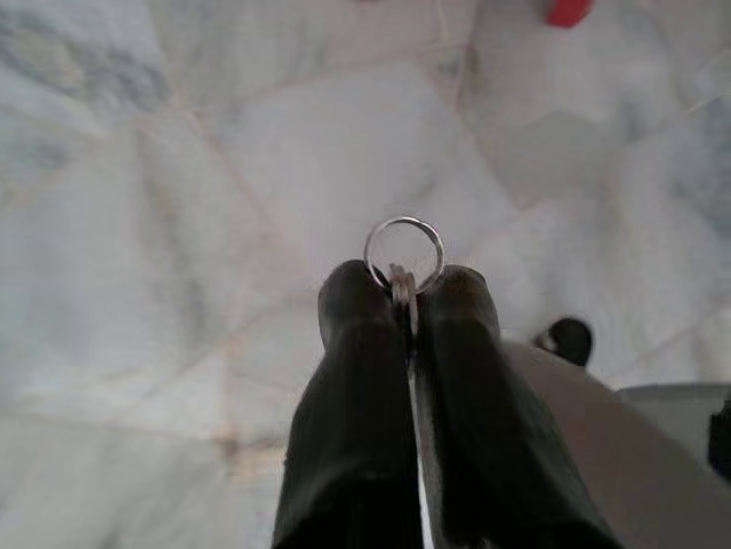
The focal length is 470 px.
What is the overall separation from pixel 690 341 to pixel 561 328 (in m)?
0.196

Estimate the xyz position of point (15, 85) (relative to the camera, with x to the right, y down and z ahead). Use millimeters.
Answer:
(-451, -234, 568)

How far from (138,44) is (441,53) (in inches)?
15.31

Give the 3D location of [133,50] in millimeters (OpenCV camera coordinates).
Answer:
(-308, -280, 576)

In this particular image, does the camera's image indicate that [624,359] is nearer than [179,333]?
No

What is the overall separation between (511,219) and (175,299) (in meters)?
0.464

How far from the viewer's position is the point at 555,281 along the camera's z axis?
2.137 feet

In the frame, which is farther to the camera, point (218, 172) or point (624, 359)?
point (624, 359)

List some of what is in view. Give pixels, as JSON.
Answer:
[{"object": "key ring", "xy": [406, 253]}]

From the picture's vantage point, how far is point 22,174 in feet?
1.901

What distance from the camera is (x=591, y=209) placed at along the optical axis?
63.9cm

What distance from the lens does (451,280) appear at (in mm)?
89

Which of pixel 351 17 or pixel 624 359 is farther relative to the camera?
pixel 624 359

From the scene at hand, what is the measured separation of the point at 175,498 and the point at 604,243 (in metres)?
0.690

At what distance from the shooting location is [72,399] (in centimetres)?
60.2

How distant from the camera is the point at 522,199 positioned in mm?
631

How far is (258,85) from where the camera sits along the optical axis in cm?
59.1

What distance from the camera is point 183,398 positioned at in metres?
0.612
